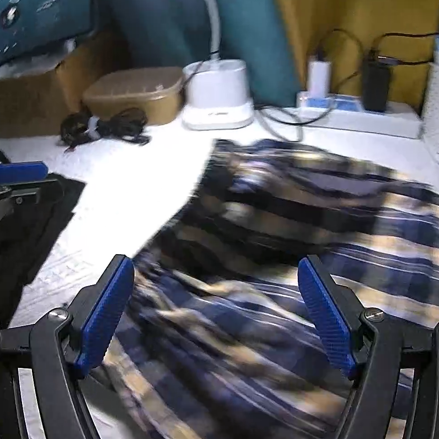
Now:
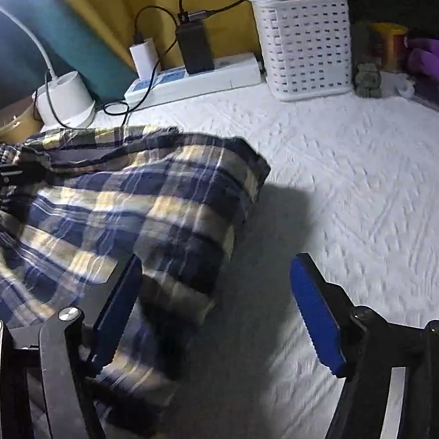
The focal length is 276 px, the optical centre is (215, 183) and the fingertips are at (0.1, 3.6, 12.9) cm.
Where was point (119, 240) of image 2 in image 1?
[415, 284]
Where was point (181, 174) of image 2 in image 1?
out of view
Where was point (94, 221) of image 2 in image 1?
[379, 262]
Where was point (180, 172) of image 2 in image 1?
out of view
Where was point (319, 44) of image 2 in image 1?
out of view
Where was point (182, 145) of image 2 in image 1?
[434, 204]
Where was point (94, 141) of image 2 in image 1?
[347, 171]
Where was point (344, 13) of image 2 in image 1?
out of view
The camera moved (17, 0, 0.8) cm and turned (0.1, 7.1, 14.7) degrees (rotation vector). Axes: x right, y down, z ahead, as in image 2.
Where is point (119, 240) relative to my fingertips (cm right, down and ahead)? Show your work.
Same point in image 1: (415, 284)
Lens distortion: too large to triangulate
Depth by eye ≈ 14.8 cm
Right of the camera ≈ -5.5 cm
Down from the camera ≈ 3.2 cm
From the fingertips = (right, down, depth) − fingertips = (-5.5, 3.2, 14.8) − (0.1, 3.6, 12.9) = (-5.6, -0.4, 1.9) cm
If I closed now, would that point be between the fingertips? no
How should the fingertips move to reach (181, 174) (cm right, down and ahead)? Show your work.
Same point in image 1: out of view, so can't triangulate
Depth by eye ≈ 16.6 cm
Right of the camera = (x − centre x) × depth ÷ focal length = (181 − 215) × 16.6 ÷ 276 = -2.0 cm
Down from the camera = (y − centre y) × depth ÷ focal length = (174 − 183) × 16.6 ÷ 276 = -0.5 cm
From the fingertips = (right, down, depth) − fingertips = (-2.0, -0.5, 16.6) − (0.1, 3.6, 12.9) = (-2.1, -4.1, 3.7) cm
If I closed now, would that point be between the fingertips? no
